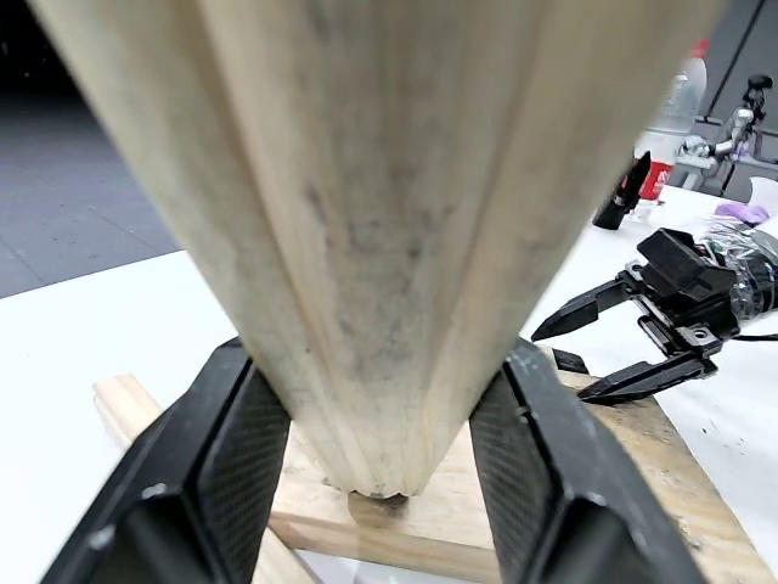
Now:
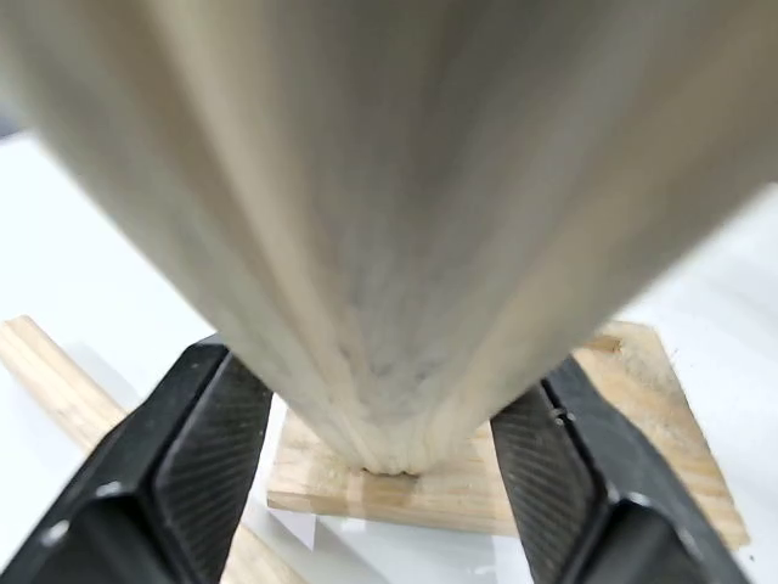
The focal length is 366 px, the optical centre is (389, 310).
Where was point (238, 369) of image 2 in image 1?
on the gripper
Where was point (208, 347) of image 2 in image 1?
on the gripper
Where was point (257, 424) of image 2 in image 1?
on the gripper
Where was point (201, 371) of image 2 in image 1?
on the gripper
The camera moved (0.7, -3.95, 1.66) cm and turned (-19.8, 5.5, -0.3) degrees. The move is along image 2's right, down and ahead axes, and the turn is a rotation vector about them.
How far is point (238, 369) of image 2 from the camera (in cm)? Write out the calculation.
Match in image 1: it moves with the camera, so can't triangulate
Depth by eye ≈ 6.8 cm
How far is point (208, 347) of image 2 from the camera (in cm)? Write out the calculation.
Match in image 1: it moves with the camera, so can't triangulate
Depth by eye ≈ 7.0 cm
